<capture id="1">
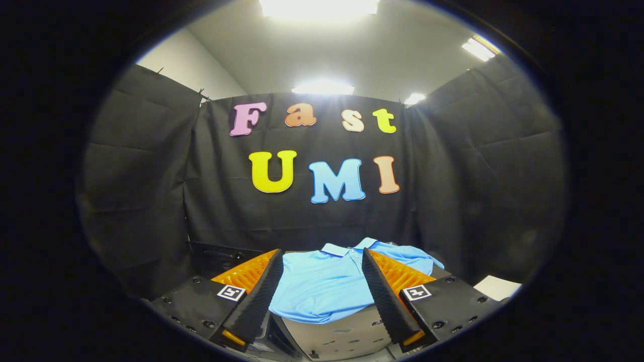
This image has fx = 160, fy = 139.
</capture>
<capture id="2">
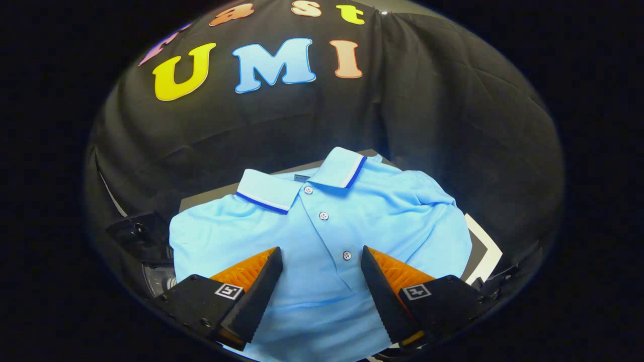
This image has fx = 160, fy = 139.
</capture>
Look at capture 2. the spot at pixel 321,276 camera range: 5.1 inches.
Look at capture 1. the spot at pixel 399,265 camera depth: 4.2 inches.
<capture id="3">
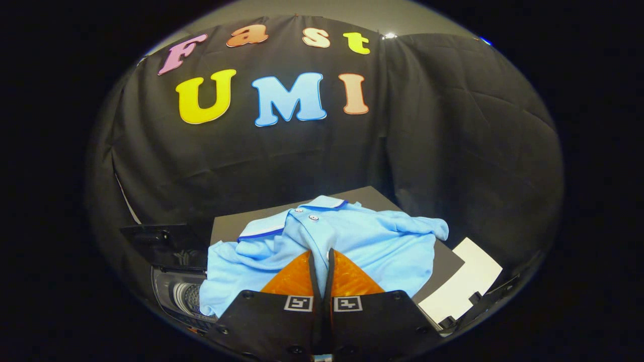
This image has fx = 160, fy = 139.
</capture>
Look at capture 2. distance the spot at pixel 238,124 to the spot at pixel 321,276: 27.4 inches.
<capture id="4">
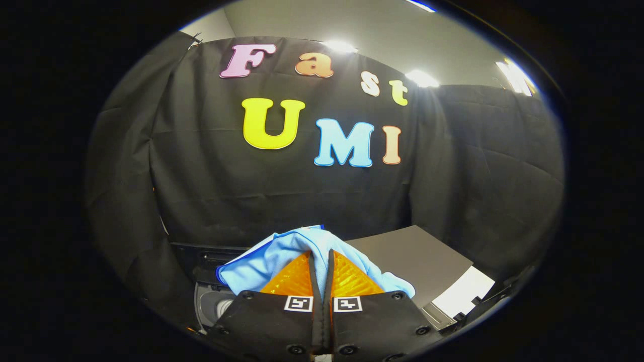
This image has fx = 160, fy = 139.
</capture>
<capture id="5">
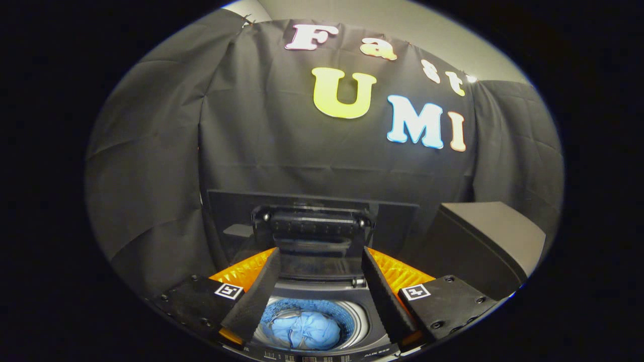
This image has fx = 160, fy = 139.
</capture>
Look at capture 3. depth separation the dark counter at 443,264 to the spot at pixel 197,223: 19.8 inches.
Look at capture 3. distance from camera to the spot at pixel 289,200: 35.0 inches.
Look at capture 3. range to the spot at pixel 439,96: 24.0 inches.
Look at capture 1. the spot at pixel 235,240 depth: 34.8 inches.
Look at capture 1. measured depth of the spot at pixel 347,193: 41.5 inches.
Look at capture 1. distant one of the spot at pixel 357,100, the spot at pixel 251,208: The spot at pixel 357,100.
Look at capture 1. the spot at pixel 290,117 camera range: 43.3 inches.
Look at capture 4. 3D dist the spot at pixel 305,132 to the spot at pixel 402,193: 34.0 inches.
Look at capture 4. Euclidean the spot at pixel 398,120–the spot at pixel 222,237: 55.2 inches.
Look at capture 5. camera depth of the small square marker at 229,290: 2.3 inches.
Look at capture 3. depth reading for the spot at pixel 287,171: 32.3 inches.
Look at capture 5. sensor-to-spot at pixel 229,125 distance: 21.1 inches.
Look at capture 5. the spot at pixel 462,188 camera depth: 33.2 inches.
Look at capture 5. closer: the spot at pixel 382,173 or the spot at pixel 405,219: The spot at pixel 405,219.
